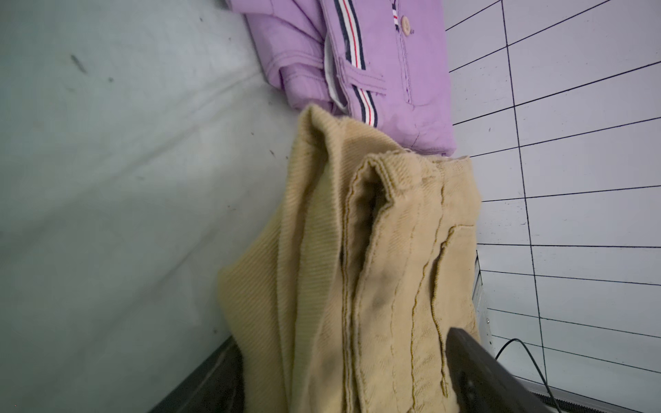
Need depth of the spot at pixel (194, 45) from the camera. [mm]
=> 85 millimetres
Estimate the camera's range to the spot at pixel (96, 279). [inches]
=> 2.5 inches
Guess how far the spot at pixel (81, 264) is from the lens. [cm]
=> 6.1 centimetres
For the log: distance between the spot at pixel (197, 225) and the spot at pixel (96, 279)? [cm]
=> 2.8 centimetres
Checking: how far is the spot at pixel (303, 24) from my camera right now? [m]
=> 0.103 metres
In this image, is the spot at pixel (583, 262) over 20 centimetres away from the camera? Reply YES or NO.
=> YES
